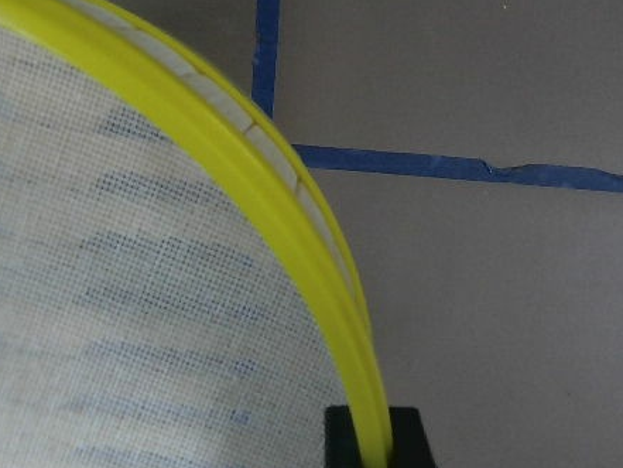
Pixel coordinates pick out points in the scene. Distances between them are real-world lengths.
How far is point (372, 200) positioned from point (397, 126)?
1.38 inches

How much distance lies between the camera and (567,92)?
0.286 metres

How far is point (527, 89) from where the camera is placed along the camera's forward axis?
0.286 metres

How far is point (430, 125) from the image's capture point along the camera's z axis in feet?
0.951

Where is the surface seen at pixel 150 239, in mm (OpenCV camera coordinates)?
(-38, 1, 158)

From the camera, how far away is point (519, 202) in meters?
0.298

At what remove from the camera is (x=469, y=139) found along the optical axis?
0.955ft

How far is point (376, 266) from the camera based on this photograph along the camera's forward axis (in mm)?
305

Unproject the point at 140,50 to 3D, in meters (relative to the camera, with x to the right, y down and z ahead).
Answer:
(-0.032, -0.034, 0.121)

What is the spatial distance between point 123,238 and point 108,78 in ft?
0.169

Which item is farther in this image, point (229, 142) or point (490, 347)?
point (490, 347)

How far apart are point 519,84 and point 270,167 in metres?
0.195

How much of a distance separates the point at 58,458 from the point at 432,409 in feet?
0.646

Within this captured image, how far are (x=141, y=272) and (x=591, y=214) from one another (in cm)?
21.9

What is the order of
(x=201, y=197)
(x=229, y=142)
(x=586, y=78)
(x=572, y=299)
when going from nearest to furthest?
(x=229, y=142) < (x=201, y=197) < (x=586, y=78) < (x=572, y=299)

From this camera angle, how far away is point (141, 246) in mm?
159

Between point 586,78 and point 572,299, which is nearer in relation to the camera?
point 586,78

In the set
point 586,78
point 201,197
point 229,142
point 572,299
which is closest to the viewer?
point 229,142

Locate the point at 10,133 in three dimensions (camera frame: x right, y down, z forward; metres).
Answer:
(-0.069, -0.023, 0.152)

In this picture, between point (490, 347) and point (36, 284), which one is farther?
point (490, 347)

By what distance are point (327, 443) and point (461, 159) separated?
18.1 centimetres

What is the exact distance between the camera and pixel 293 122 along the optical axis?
0.953 ft

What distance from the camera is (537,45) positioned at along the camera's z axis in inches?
11.08
